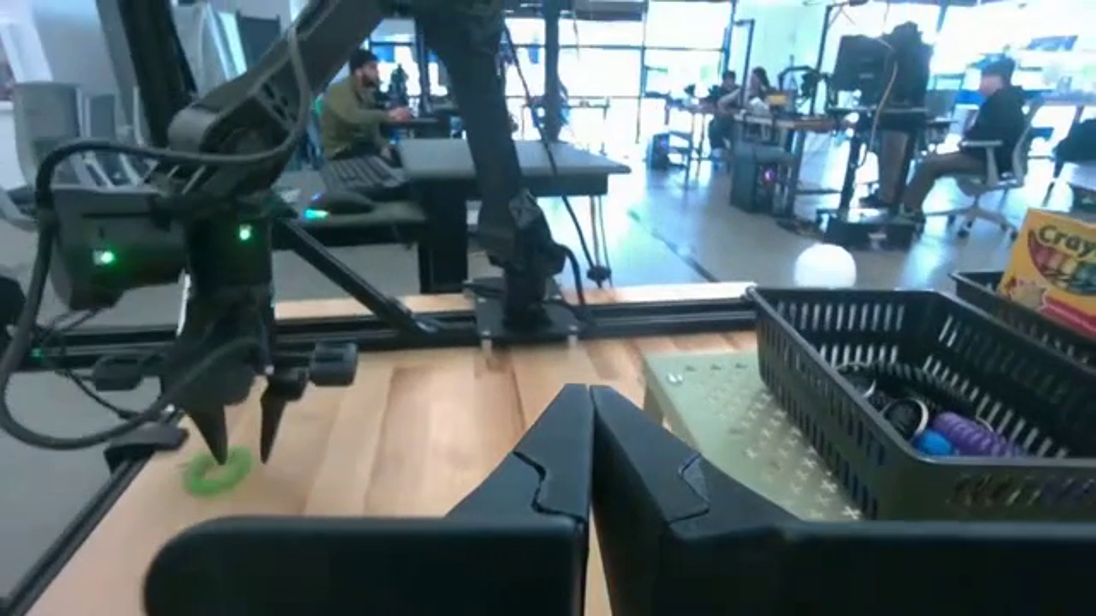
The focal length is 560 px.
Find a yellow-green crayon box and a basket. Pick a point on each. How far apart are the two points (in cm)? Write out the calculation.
Yellow-green crayon box: at (1048, 283), depth ≈ 28.7 cm
Basket: at (824, 327), depth ≈ 31.0 cm
Difference across the image ≈ 10.9 cm
Depth difference = 31.0 - 28.7 = 2.3 cm
Straight-line distance = √(difference across the image² + depth difference²) = √(10.9² + 2.3²) = 11.1 cm
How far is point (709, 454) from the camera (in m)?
0.25
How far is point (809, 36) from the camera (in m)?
4.61
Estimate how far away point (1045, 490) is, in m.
0.18
